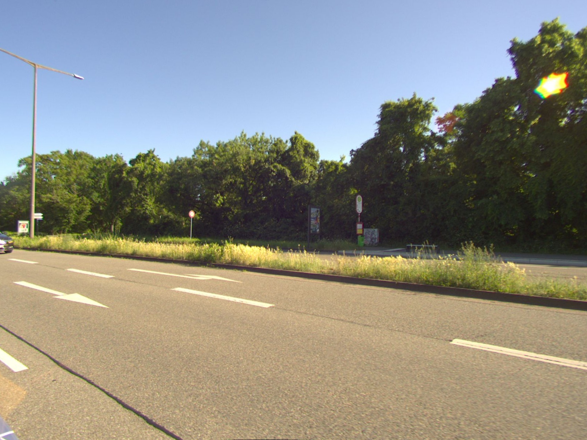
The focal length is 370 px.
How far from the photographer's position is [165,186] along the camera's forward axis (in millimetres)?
38417

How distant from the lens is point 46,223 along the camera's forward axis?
2504 inches

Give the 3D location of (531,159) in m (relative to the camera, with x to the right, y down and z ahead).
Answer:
(14.05, -3.50, 22.75)

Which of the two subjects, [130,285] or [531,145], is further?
[531,145]

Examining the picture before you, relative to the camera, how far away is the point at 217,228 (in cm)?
4145

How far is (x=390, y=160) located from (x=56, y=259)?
26110 mm

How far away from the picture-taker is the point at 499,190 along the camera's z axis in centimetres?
2446

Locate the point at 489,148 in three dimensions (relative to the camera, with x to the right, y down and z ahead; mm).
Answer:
(14081, -5006, 27459)

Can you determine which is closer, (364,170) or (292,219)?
(364,170)

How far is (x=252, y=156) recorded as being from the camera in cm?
4082

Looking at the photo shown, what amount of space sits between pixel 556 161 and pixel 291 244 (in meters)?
20.3

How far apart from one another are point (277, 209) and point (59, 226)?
149 ft

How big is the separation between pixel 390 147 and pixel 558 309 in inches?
935

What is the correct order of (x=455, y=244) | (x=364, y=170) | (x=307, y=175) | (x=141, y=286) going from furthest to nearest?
(x=307, y=175)
(x=364, y=170)
(x=455, y=244)
(x=141, y=286)

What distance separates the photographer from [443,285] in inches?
336

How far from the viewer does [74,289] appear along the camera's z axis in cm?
976

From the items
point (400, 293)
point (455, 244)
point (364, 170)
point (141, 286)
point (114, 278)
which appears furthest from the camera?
point (364, 170)

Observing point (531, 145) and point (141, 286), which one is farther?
point (531, 145)

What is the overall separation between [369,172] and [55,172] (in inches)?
2731

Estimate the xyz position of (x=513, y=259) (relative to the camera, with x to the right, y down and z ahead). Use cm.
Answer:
(1338, 233, 2349)

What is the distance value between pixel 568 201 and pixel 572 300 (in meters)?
17.6

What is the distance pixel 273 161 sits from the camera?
38.3 metres

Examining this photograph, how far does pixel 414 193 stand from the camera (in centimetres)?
2916
